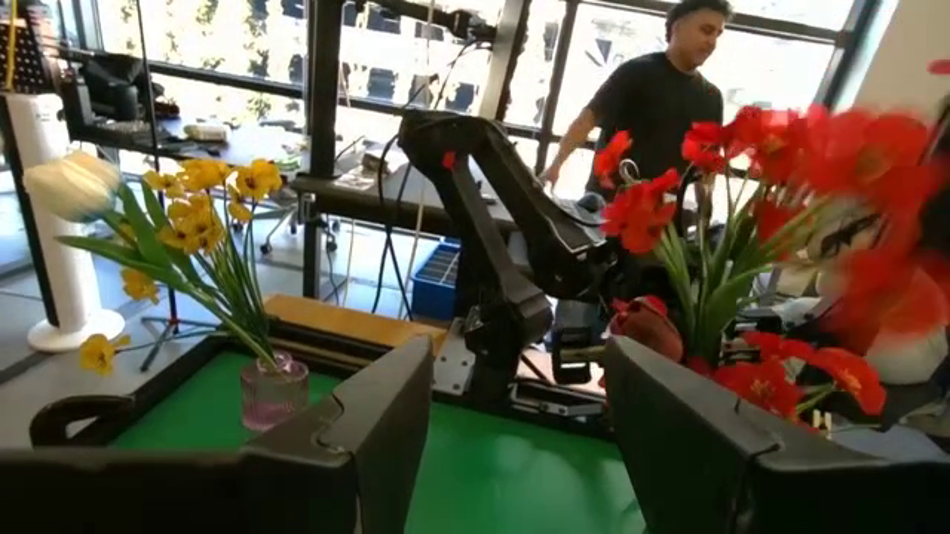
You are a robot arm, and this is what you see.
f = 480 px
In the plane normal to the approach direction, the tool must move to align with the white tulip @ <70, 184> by 0.29 m to the left and 0.00 m up.
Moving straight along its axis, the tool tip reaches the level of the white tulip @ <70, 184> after 0.22 m.
